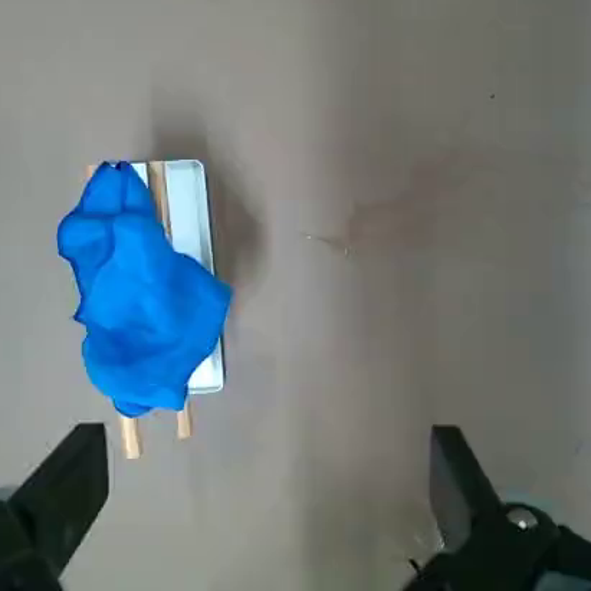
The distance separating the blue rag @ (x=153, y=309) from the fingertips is 277 mm.
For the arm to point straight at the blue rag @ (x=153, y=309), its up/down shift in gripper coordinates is 24 mm down.
